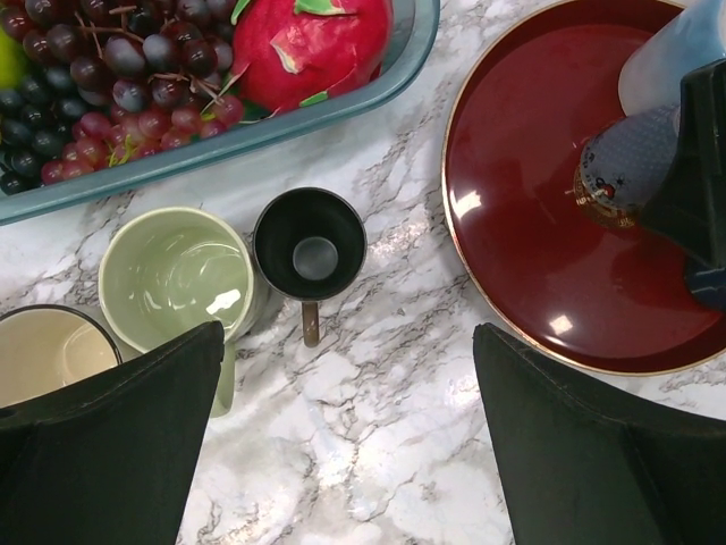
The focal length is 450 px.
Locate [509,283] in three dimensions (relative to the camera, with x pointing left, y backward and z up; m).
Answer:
(-0.114, -0.352, -0.004)

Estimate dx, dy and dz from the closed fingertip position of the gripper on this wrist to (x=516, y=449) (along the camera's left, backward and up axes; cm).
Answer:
(-4.3, 4.1, -2.3)

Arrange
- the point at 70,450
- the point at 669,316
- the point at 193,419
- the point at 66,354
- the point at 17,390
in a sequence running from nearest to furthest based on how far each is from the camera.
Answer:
1. the point at 70,450
2. the point at 193,419
3. the point at 17,390
4. the point at 66,354
5. the point at 669,316

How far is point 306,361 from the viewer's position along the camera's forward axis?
1.119 feet

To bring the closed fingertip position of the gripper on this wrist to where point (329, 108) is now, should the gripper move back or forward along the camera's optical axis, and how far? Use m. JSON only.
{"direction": "forward", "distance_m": 0.118}

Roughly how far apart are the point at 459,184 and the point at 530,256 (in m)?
0.080

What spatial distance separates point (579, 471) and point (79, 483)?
0.283 ft

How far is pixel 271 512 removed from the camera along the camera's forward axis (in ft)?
1.090

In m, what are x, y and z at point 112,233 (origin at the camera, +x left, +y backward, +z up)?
(0.193, -0.335, 0.034)

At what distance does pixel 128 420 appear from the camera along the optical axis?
9.1 cm

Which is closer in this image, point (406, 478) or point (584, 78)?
point (406, 478)

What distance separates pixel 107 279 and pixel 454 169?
0.255m

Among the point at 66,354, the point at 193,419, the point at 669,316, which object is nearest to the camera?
the point at 193,419

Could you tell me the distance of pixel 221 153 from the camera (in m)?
0.262

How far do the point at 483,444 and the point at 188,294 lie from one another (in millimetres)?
256

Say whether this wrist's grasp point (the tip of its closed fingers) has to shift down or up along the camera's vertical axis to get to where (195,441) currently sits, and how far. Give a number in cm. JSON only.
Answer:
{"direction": "down", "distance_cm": 2.8}

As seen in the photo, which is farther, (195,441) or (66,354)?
(66,354)

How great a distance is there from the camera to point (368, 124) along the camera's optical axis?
35.6 cm

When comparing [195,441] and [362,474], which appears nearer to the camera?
[195,441]

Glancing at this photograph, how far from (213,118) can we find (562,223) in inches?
10.79

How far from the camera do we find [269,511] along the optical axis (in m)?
0.332

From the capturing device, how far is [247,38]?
10.97 inches

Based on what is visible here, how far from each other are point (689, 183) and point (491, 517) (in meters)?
0.272

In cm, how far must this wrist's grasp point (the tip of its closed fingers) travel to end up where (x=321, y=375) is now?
20.2

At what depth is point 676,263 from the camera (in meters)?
0.364

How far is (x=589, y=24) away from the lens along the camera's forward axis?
0.370 m

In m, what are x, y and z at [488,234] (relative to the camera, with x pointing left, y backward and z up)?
(-0.097, -0.353, 0.035)
